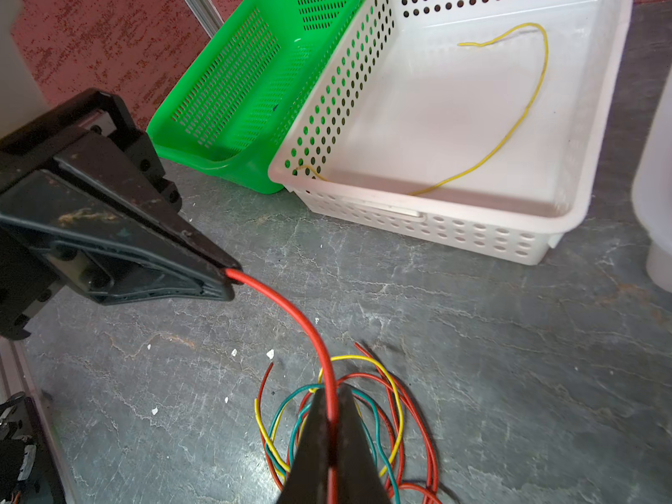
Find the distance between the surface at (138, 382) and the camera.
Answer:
0.348m.
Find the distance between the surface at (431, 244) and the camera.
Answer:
0.277m.
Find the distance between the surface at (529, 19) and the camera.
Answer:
0.336m.
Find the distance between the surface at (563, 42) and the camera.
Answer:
0.305m.
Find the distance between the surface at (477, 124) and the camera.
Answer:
0.308m.
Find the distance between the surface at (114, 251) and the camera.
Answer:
0.103m.
